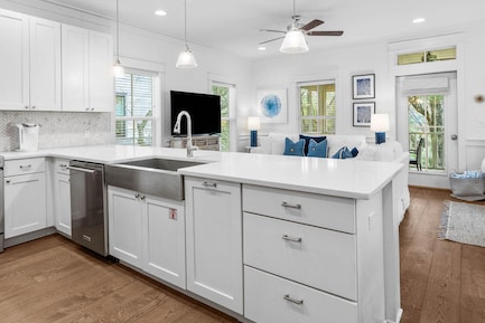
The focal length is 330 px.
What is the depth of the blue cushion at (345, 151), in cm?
431.1
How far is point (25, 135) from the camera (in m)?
3.56
